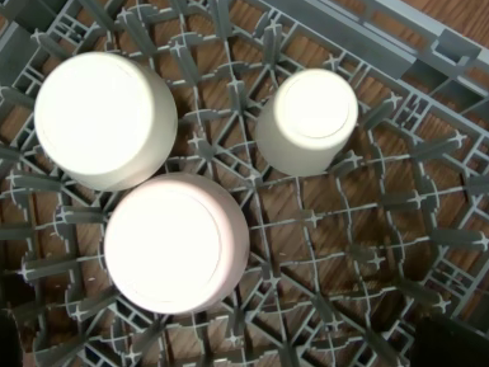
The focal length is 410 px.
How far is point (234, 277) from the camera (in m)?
0.322
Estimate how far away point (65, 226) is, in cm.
39.6
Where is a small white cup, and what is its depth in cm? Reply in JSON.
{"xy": [107, 118], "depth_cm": 31.9}
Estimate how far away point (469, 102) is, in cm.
34.5
